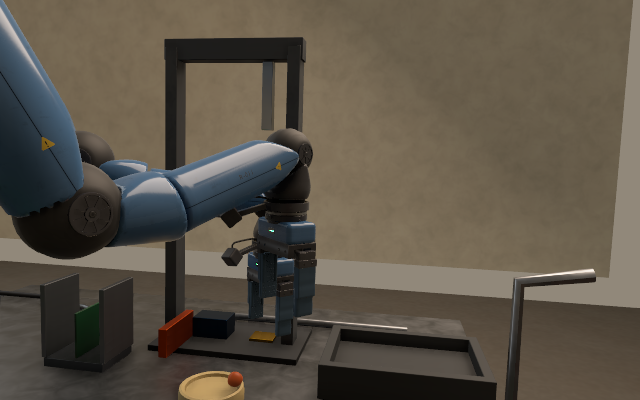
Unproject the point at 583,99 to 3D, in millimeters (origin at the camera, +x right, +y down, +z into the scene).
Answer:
(2930, -1117, 5135)

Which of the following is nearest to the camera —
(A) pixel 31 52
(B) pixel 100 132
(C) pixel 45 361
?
(A) pixel 31 52

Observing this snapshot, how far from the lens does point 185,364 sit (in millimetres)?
1027

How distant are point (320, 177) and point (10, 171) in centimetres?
531.5

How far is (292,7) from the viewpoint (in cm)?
557.5

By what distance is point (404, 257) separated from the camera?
18.382 ft

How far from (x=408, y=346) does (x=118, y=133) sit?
19.363 ft

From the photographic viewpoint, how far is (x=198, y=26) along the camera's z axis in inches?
227.75

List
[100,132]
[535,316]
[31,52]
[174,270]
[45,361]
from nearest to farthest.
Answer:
[31,52]
[45,361]
[174,270]
[535,316]
[100,132]

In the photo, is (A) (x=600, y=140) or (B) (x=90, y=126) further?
(B) (x=90, y=126)

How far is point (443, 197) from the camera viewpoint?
215.34 inches

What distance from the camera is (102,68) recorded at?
6.042m

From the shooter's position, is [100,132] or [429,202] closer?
[429,202]

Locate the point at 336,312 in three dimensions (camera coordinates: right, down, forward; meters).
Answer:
(0.050, 0.343, 1.407)

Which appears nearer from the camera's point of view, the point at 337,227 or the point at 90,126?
the point at 337,227

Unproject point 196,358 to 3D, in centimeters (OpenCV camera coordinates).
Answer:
(-28.3, 36.3, 105.9)

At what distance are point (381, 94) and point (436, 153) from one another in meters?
0.955

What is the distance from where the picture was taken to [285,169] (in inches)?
25.31

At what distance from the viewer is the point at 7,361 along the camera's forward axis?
1.015m

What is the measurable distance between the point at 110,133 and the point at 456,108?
4418mm

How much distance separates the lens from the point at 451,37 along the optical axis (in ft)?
17.414

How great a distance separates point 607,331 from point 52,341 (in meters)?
3.811

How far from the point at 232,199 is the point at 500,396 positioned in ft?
7.998
